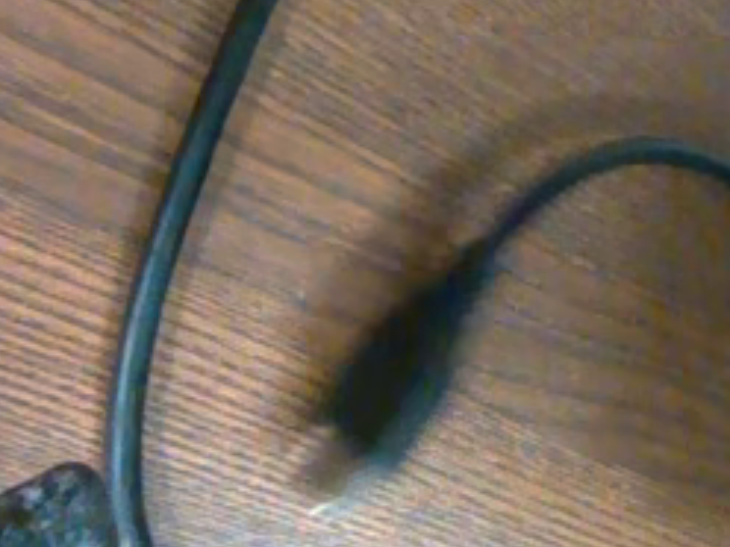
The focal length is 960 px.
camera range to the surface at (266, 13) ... 172 millimetres
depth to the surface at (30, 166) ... 165 millimetres
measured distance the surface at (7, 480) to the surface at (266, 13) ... 86 millimetres
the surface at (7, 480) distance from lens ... 171 millimetres
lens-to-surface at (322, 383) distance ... 185 millimetres
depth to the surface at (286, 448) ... 185 millimetres
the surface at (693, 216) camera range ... 209 millimetres
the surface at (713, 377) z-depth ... 216 millimetres
